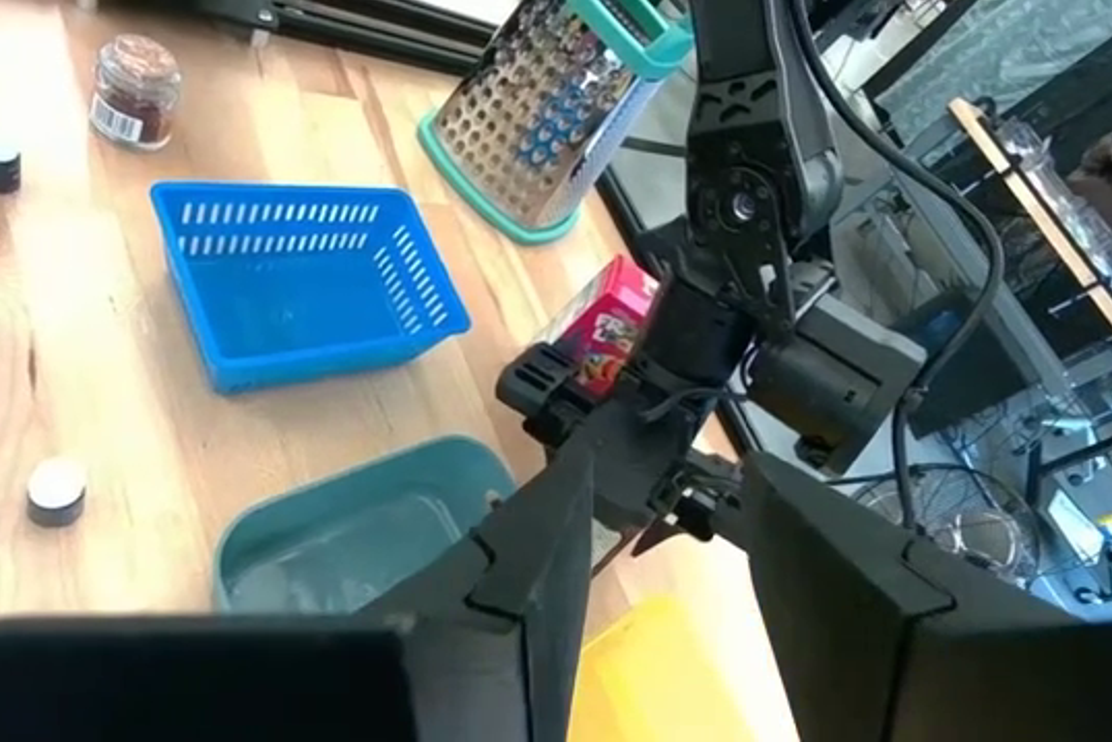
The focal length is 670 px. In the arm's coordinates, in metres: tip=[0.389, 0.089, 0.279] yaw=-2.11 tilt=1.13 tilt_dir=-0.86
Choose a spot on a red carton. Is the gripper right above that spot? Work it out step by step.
Red carton: pixel (594, 329)
Going straight down, the gripper lands: below the image
Offset right in the image ≈ 0.113 m
Offset up in the image ≈ 0.241 m
Image right, in the arm's axes = (cos(yaw), sin(yaw)) = (cos(-2.11), sin(-2.11)) = (-0.513, -0.858)
Image up, in the arm's axes = (-sin(yaw), cos(yaw)) = (0.858, -0.513)
Move = offset right × image right + offset up × image up = 0.113 × (-0.513, -0.858) + 0.241 × (0.858, -0.513) = (0.149, -0.221) m
Target = tip + move = (0.389, 0.089) + (0.149, -0.221) = (0.538, -0.132) m
Distance to move = √(0.149² + (-0.221)²) = 0.267 m
Lined up (within 0.02 m)? 0.267 ≥ 0.02, so no
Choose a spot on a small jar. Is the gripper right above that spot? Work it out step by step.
Small jar: pixel (139, 77)
Going straight down, the gripper lands: below the image
Offset right in the image ≈ -0.177 m
Offset up in the image ≈ 0.312 m
Image right, in the arm's axes = (cos(yaw), sin(yaw)) = (cos(-2.11), sin(-2.11)) = (-0.513, -0.858)
Image up, in the arm's axes = (-sin(yaw), cos(yaw)) = (0.858, -0.513)
Move = offset right × image right + offset up × image up = -0.177 × (-0.513, -0.858) + 0.312 × (0.858, -0.513) = (0.358, -0.008) m
Target = tip + move = (0.389, 0.089) + (0.358, -0.008) = (0.747, 0.081) m
Distance to move = √(0.358² + (-0.008)²) = 0.358 m
Lined up (within 0.02 m)? 0.358 ≥ 0.02, so no
